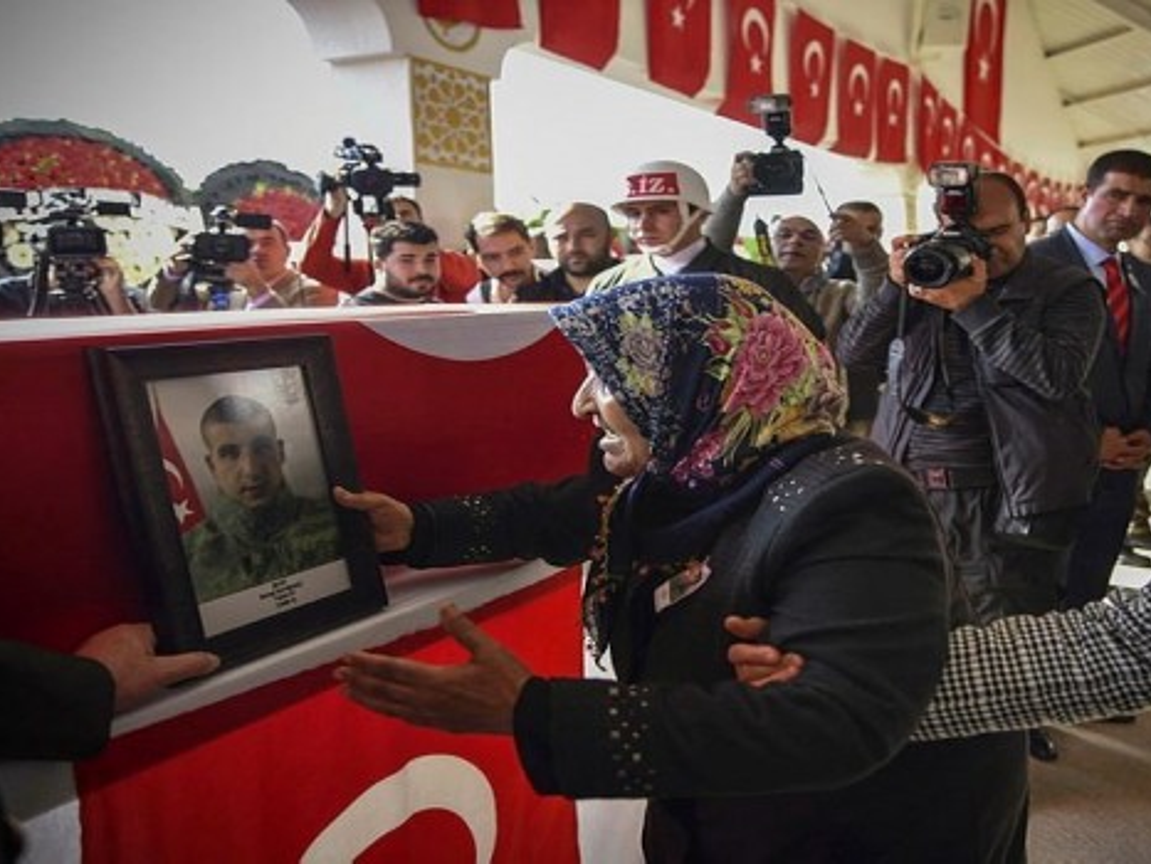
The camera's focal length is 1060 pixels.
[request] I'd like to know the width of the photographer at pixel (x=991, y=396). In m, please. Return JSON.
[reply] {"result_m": 0.47}
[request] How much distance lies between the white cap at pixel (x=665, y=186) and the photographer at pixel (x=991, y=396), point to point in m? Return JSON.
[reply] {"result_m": 1.33}
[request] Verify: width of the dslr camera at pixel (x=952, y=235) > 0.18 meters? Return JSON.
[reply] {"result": false}
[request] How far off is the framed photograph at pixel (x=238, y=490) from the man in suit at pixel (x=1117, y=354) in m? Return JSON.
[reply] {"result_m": 2.39}
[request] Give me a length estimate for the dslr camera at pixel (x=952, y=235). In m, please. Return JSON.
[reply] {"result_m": 0.27}
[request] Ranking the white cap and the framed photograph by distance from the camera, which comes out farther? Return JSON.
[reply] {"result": "white cap"}
